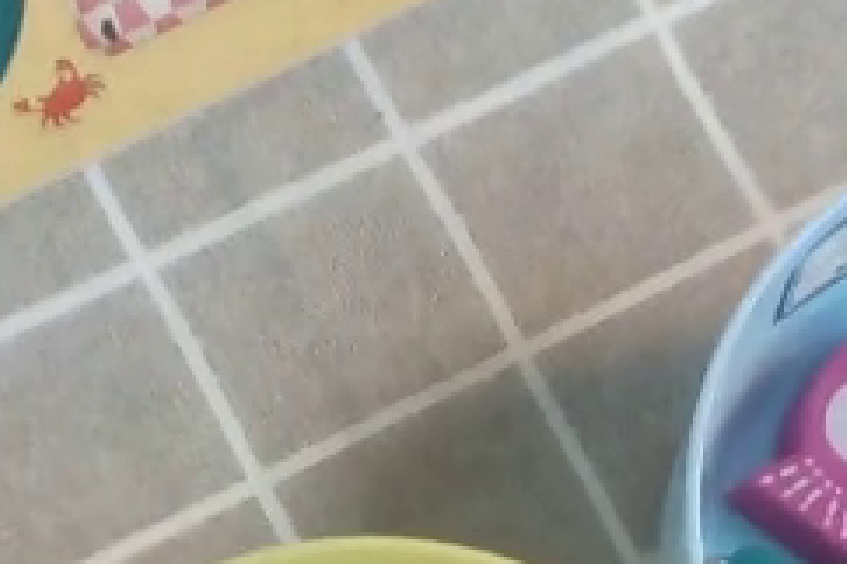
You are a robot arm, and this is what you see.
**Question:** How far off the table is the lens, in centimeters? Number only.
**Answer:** 31.3

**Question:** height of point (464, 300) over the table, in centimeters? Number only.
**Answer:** 0.0

